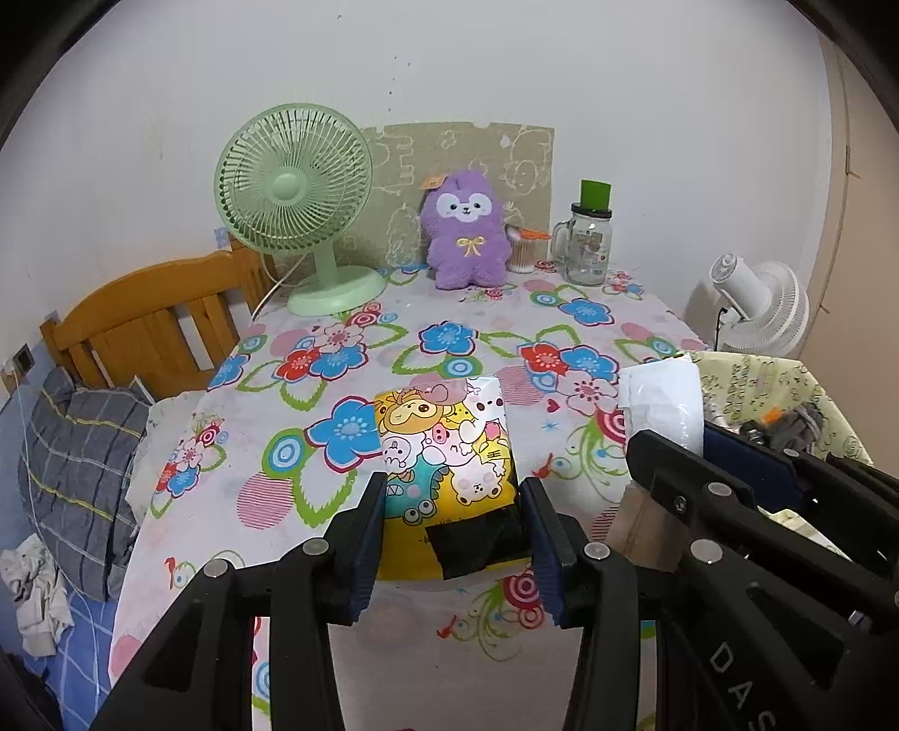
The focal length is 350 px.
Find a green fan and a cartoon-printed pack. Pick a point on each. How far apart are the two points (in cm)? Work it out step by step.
Green fan: pixel (295, 174), depth: about 32.1 cm
Cartoon-printed pack: pixel (444, 437), depth: about 11.8 cm
Difference in the image plane: about 33.3 cm
Depth difference = 32.1 - 11.8 = 20.3 cm
Distance = sqrt(difference in the image plane^2 + depth difference^2) = sqrt(33.3^2 + 20.3^2) = 39.0 cm
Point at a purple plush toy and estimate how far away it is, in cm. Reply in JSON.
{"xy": [470, 249], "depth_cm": 50.9}
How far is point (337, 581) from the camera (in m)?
0.069
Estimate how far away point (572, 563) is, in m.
0.070
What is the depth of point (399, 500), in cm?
10.4
